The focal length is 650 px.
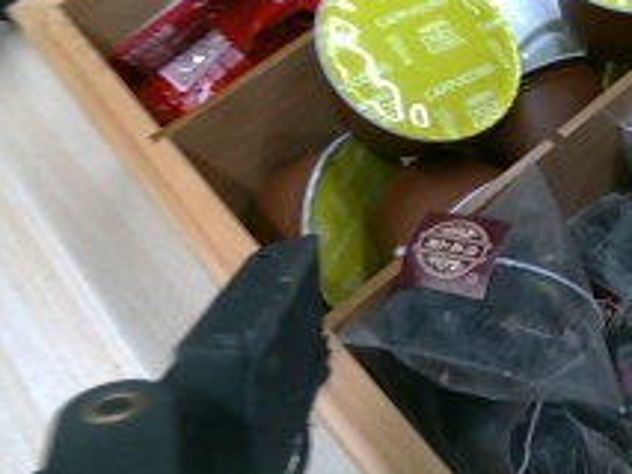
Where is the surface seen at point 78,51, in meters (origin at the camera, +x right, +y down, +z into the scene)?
(-0.065, -0.052, 0.196)

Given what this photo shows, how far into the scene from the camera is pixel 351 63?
156mm

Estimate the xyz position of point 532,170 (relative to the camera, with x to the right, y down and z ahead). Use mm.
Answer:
(50, -16, 143)

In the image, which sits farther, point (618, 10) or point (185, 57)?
point (185, 57)

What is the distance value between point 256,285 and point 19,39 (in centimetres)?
29.2

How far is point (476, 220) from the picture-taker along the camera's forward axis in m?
0.136

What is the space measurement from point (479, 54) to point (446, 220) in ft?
0.169

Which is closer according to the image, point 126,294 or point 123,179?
point 126,294

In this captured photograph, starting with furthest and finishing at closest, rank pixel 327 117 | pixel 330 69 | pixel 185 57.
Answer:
1. pixel 185 57
2. pixel 327 117
3. pixel 330 69

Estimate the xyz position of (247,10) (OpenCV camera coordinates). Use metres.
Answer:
(-0.020, -0.072, 0.211)

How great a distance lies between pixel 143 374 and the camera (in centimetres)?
22.7

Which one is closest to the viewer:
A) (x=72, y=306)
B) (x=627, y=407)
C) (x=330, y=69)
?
(x=627, y=407)

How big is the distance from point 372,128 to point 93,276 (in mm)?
138

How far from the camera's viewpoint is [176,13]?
0.219m

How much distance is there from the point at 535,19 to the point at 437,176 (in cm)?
6.4

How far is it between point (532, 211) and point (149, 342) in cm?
14.5

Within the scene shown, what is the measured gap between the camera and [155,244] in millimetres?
252

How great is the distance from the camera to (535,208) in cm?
14.0

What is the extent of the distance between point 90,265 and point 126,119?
0.093m

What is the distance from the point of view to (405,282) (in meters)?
0.135

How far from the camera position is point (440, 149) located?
171 millimetres

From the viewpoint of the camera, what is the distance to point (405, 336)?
13.1cm

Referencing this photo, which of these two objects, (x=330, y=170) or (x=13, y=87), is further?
(x=13, y=87)
